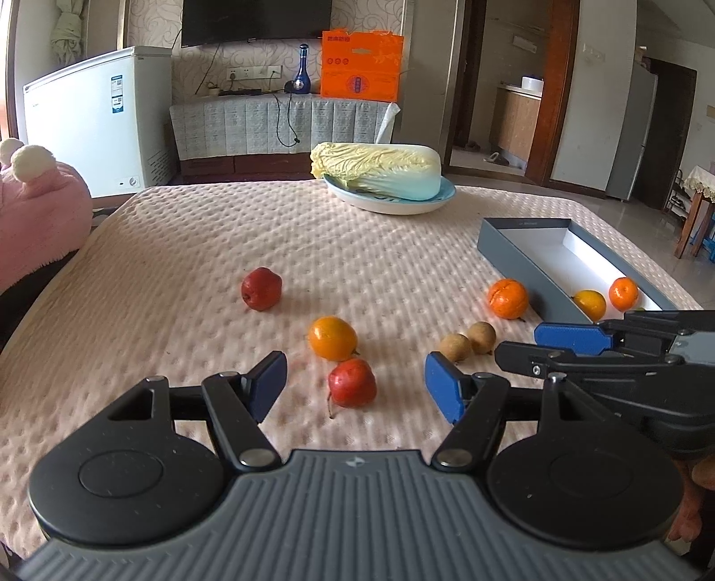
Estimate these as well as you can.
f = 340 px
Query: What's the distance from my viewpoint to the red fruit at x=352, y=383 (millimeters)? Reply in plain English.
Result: From the viewpoint of this photo, the red fruit at x=352, y=383 is 197 millimeters away.
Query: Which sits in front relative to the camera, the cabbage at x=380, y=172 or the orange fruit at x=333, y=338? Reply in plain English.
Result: From the camera's viewpoint, the closer of the cabbage at x=380, y=172 and the orange fruit at x=333, y=338 is the orange fruit.
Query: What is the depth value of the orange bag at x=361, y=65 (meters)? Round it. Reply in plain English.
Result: In camera coordinates, the orange bag at x=361, y=65 has a depth of 1.45 meters.
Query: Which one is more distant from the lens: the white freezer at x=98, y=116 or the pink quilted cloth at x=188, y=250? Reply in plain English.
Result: Of the white freezer at x=98, y=116 and the pink quilted cloth at x=188, y=250, the more distant from the viewpoint is the white freezer.
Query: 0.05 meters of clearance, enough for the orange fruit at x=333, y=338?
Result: Yes
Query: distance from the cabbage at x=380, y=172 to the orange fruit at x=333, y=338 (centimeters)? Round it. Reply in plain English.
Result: The actual distance between the cabbage at x=380, y=172 and the orange fruit at x=333, y=338 is close to 31 centimeters.
